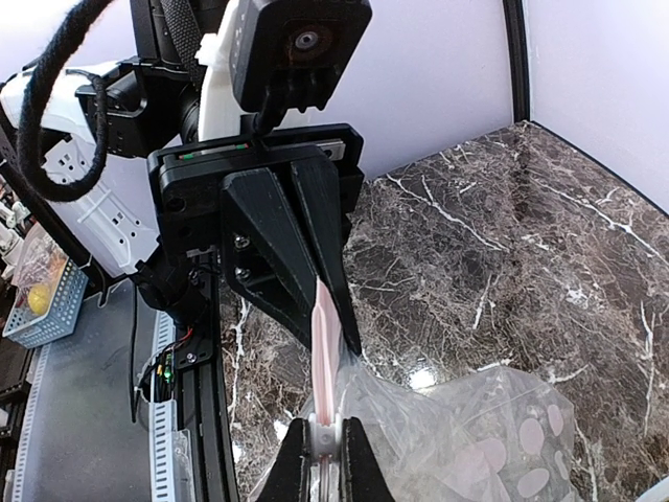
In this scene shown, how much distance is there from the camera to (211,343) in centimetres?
49.3

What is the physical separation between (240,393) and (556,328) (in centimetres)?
39.4

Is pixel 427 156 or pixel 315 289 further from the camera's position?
pixel 427 156

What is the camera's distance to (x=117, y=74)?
22.2cm

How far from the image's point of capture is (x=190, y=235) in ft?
0.496

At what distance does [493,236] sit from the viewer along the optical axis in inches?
18.69

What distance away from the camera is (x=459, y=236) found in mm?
497

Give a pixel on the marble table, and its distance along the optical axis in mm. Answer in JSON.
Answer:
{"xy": [523, 241], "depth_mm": 451}

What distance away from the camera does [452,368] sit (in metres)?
0.366

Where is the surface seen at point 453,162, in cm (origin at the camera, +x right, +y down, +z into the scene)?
(23.9, -16.5, 62.6)

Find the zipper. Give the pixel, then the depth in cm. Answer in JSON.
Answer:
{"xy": [326, 356], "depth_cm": 10.8}

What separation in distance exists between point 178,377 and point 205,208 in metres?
0.421

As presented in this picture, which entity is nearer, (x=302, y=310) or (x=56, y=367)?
(x=302, y=310)

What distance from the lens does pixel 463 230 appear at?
503 mm

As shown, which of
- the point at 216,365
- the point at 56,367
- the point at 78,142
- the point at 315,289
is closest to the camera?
the point at 315,289

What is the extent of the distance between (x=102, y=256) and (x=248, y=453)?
0.536 meters

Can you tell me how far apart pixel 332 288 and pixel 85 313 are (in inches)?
30.00

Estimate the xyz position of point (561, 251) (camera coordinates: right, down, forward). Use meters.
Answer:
(0.324, 0.000, 0.416)

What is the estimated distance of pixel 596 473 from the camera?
228 mm
